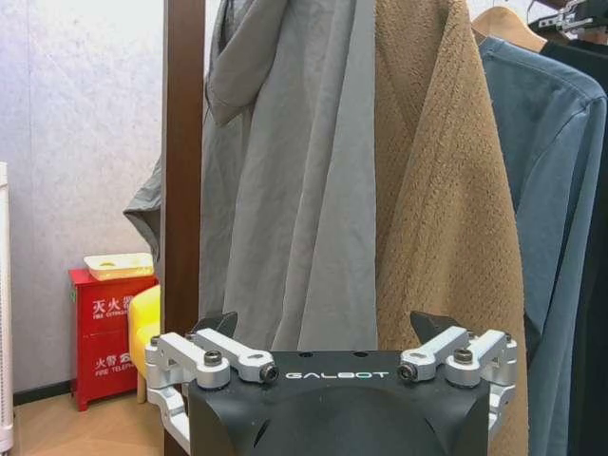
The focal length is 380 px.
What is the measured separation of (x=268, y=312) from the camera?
304 mm

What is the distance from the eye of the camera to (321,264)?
19.7cm

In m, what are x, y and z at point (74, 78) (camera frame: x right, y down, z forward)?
(-0.845, -0.565, 1.353)

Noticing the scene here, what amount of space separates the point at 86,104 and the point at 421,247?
153.4 cm

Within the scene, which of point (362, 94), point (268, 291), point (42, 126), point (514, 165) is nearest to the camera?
point (362, 94)

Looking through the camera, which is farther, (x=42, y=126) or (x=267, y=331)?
(x=42, y=126)

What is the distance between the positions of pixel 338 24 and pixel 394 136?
0.08 m

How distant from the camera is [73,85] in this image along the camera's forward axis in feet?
4.45

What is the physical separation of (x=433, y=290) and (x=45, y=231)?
152.3 cm

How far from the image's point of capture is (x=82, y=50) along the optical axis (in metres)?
1.36

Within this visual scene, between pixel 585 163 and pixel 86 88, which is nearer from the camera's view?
pixel 585 163

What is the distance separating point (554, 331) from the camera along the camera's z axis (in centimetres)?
41.3

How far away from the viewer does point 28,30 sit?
123.5 centimetres

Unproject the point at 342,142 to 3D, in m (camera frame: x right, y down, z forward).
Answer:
(0.019, -0.047, 0.196)

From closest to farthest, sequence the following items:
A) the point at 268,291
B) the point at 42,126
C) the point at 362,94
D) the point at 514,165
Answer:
the point at 362,94 → the point at 268,291 → the point at 514,165 → the point at 42,126

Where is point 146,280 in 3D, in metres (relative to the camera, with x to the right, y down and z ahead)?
(-0.617, 0.185, 1.446)

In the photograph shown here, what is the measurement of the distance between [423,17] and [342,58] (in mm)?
82

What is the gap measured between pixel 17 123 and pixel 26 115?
1.63 inches

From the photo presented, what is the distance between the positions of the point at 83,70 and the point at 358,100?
1540 mm

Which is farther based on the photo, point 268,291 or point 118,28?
point 118,28

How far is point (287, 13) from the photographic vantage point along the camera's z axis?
11.29 inches

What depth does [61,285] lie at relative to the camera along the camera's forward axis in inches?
55.89

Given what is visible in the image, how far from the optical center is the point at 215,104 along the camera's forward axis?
0.34m
